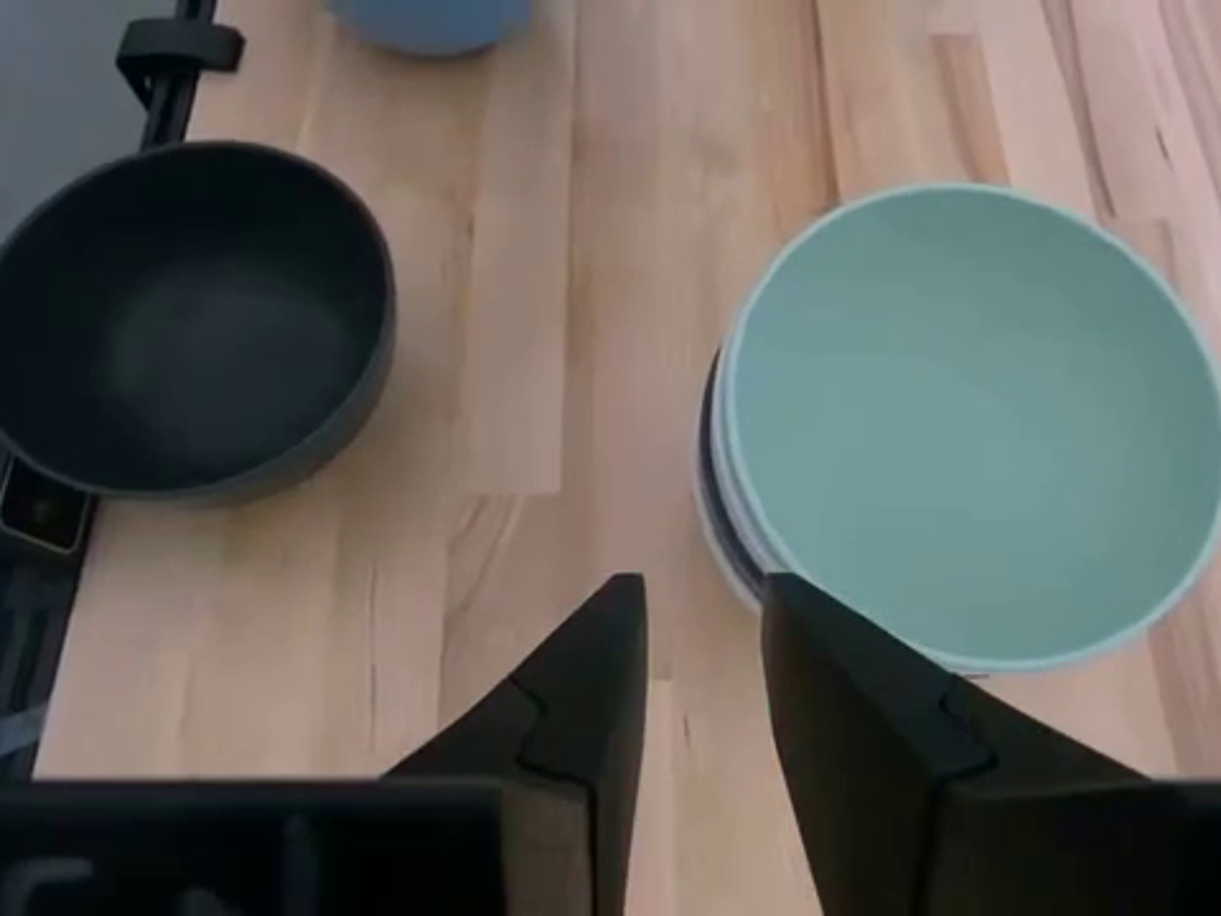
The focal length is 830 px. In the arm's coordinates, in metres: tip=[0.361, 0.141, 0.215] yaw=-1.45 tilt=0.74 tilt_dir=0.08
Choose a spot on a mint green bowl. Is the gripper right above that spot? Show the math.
Mint green bowl: pixel (980, 436)
Going straight down, the gripper lands at: (641, 728)
Error right in the picture ≈ 0.113 m
Error up in the picture ≈ 0.091 m
Picture right, in the arm's axes = (cos(yaw), sin(yaw)) = (cos(-1.45), sin(-1.45)) = (0.121, -0.993)
Picture up, in the arm's axes = (-sin(yaw), cos(yaw)) = (0.993, 0.121)
Move = error right × picture right + error up × picture up = 0.113 × (0.121, -0.993) + 0.091 × (0.993, 0.121) = (0.104, -0.101) m
New position = tip + move = (0.361, 0.141) + (0.104, -0.101) = (0.465, 0.040) m
Distance to move = √(0.104² + (-0.101)²) = 0.145 m
Lined up (within 0.02 m)? 0.145 ≥ 0.02, so no
